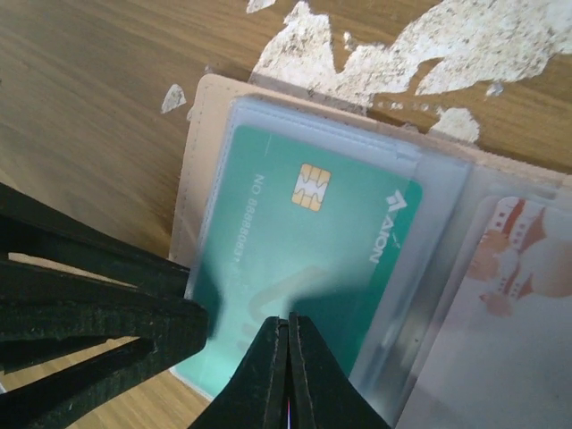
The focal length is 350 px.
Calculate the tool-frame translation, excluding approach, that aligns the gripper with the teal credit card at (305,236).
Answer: Right by 0.004 m / up by 0.025 m.
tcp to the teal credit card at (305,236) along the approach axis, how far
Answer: Approx. 0.010 m.
